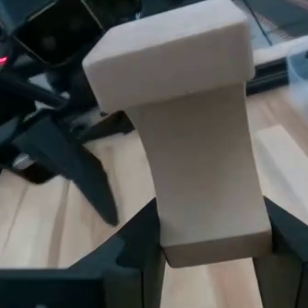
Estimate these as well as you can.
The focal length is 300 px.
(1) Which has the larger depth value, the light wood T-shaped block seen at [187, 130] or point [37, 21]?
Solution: Point [37, 21]
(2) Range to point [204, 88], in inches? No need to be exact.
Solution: Approx. 3 in
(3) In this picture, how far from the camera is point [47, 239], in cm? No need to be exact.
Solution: Approx. 41 cm
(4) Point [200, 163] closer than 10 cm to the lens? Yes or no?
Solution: Yes
